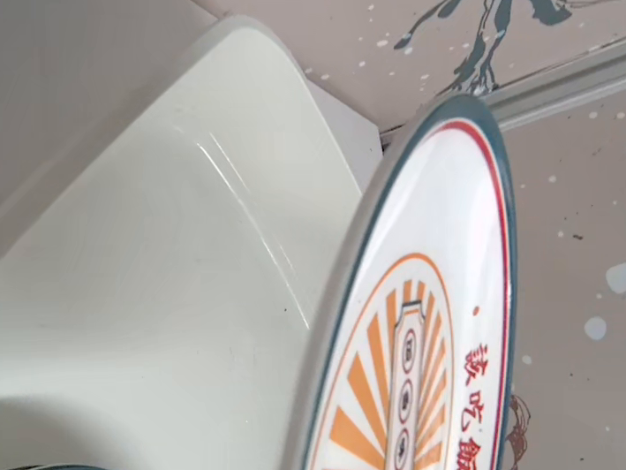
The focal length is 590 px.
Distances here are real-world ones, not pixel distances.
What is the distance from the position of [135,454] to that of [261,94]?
0.729 feet

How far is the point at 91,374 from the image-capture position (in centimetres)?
29.1

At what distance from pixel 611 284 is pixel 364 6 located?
41.1 cm

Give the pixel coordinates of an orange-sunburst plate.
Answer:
(401,425)

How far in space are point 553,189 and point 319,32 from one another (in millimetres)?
358

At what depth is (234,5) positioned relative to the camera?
51.5 centimetres

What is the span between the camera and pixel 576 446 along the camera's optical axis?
71.6 cm

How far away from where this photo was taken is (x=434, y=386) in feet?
0.637

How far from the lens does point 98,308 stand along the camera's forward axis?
305 millimetres

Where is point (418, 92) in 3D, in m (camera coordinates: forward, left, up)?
(0.756, -0.122, 0.159)

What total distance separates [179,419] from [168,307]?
0.204 feet

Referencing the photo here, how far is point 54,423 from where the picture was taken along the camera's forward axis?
26.5 centimetres

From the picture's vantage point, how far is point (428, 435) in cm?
19.4

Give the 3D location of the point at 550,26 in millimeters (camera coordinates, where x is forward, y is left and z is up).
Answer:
(674, -245, 201)

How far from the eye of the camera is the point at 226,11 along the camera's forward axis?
516 mm
